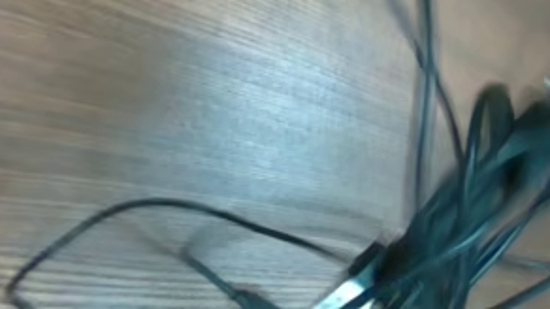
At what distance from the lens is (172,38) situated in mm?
294

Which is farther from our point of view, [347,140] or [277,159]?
[347,140]

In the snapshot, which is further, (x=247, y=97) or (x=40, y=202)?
(x=247, y=97)

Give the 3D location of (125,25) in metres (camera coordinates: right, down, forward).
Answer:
(-0.068, -0.059, 0.278)

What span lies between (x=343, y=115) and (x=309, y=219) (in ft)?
0.227

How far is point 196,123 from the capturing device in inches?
12.50

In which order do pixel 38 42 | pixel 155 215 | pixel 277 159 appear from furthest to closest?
pixel 277 159, pixel 155 215, pixel 38 42

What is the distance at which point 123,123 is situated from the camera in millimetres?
293

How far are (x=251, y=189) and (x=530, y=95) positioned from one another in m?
0.281

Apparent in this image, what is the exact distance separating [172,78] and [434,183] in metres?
0.242

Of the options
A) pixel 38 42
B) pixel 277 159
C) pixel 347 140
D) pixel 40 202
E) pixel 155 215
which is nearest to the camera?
pixel 38 42

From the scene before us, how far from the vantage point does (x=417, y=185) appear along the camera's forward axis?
44.8 centimetres

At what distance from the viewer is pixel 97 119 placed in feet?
0.932

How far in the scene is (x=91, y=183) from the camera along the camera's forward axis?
0.961ft

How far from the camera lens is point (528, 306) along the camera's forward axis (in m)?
0.629

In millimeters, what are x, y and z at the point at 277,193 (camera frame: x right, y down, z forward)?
(2, 23, 367)

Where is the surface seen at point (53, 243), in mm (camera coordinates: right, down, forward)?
(-104, 42, 291)

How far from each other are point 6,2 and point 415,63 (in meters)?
0.257

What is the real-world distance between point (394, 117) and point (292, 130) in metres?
0.088

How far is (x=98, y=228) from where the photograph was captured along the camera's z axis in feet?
0.992

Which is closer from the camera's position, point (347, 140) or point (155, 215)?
point (155, 215)

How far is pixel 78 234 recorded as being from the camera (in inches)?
11.70
